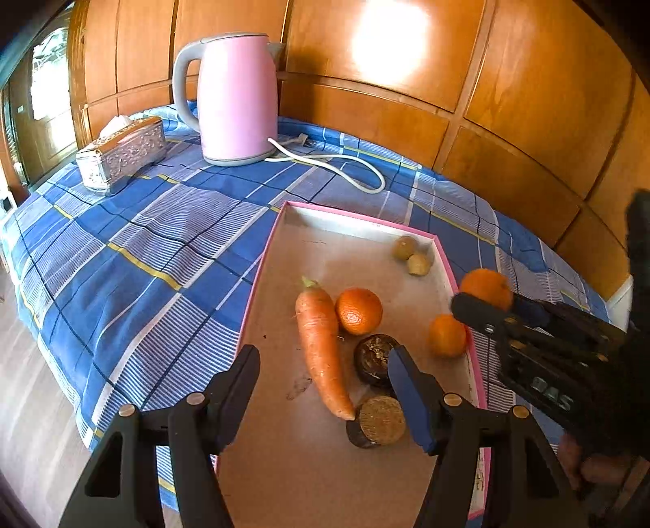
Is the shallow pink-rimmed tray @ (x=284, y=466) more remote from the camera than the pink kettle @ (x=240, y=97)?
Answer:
No
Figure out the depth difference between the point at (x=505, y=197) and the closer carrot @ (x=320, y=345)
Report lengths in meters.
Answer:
0.254 m farther.
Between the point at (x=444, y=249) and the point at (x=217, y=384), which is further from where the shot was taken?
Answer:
I'd go with the point at (x=444, y=249).
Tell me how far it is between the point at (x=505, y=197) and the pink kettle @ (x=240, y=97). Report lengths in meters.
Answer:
Straight line: 0.558 m.
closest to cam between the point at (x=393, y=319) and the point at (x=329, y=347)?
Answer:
Pretty sure it's the point at (x=329, y=347).
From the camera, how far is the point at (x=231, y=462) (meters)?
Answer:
I'd estimate 0.123 m.
